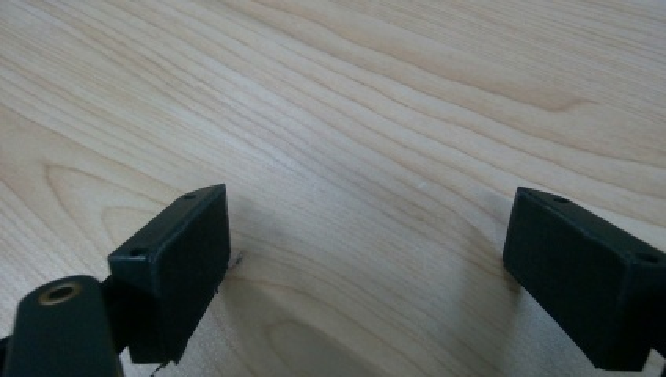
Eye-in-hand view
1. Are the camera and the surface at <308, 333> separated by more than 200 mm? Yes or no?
no
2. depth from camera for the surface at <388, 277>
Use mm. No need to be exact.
101 mm
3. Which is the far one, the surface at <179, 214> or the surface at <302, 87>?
the surface at <302, 87>
